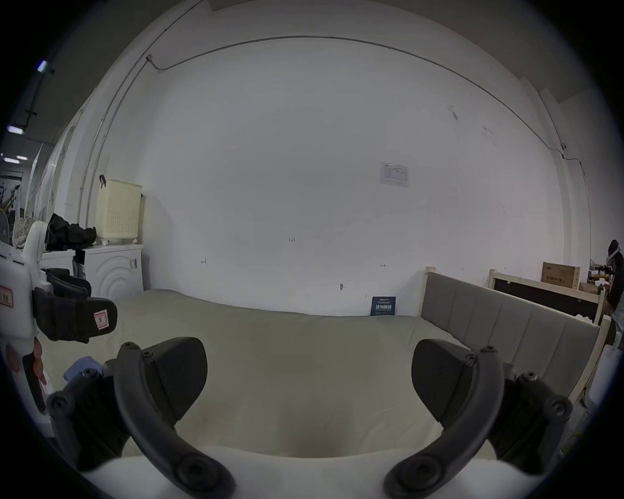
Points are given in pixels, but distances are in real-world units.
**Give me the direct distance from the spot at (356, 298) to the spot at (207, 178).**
Roughly 1351 millimeters.

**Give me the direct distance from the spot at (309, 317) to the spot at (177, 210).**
Roughly 1247 millimeters.

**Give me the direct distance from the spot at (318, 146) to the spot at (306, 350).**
Roughly 1206 millimeters.

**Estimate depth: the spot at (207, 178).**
Roughly 1144 millimeters.

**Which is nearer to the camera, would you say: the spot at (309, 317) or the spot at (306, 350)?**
The spot at (306, 350).

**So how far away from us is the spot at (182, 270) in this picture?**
Roughly 1181 millimeters.

